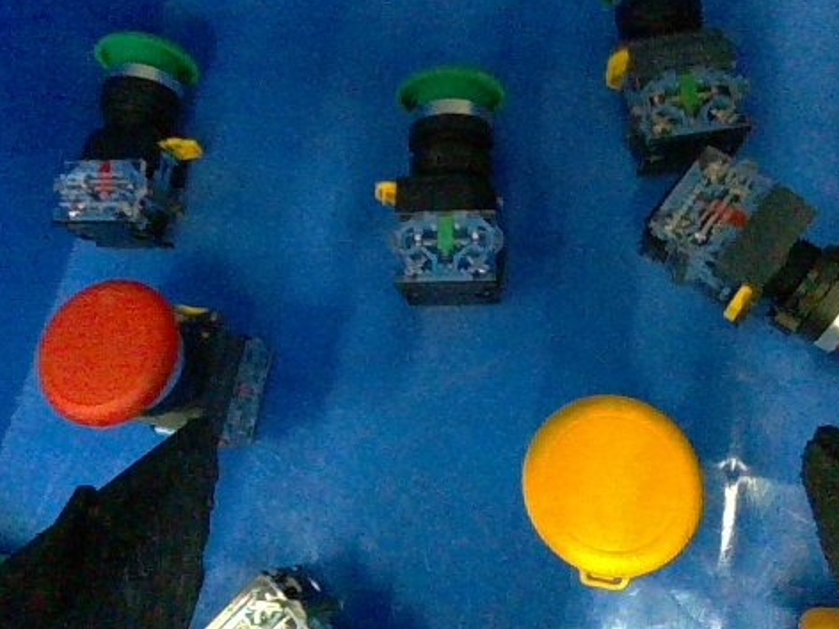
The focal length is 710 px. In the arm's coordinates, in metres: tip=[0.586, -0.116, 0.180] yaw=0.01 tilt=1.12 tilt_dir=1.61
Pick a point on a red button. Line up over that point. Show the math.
Red button: pixel (107, 352)
Going straight down, the gripper lands at: (484, 601)
Offset right in the image ≈ -0.092 m
Offset up in the image ≈ 0.044 m
Image right, in the arm's axes = (cos(yaw), sin(yaw)) = (cos(0.01), sin(0.01)) = (1.000, 0.010)
Image up, in the arm's axes = (-sin(yaw), cos(yaw)) = (-0.010, 1.000)
Move = offset right * image right + offset up * image up = -0.092 * (1.000, 0.010) + 0.044 * (-0.010, 1.000) = (-0.092, 0.043) m
New position = tip + move = (0.586, -0.116) + (-0.092, 0.043) = (0.494, -0.073) m
Length of the move = sqrt((-0.092)^2 + 0.043^2) = 0.102 m
Lined up to begin with (within 0.02 m)? 0.102 >= 0.02, so no
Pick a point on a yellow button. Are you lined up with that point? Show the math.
Yellow button: pixel (612, 484)
Going straight down, the gripper lands at: (484, 601)
Offset right in the image ≈ 0.024 m
Offset up in the image ≈ 0.009 m
Image right, in the arm's axes = (cos(yaw), sin(yaw)) = (cos(0.01), sin(0.01)) = (1.000, 0.010)
Image up, in the arm's axes = (-sin(yaw), cos(yaw)) = (-0.010, 1.000)
Move = offset right * image right + offset up * image up = 0.024 * (1.000, 0.010) + 0.009 * (-0.010, 1.000) = (0.024, 0.009) m
New position = tip + move = (0.586, -0.116) + (0.024, 0.009) = (0.610, -0.107) m
Length of the move = sqrt(0.024^2 + 0.009^2) = 0.026 m
Lined up (within 0.02 m)? 0.026 >= 0.02, so no
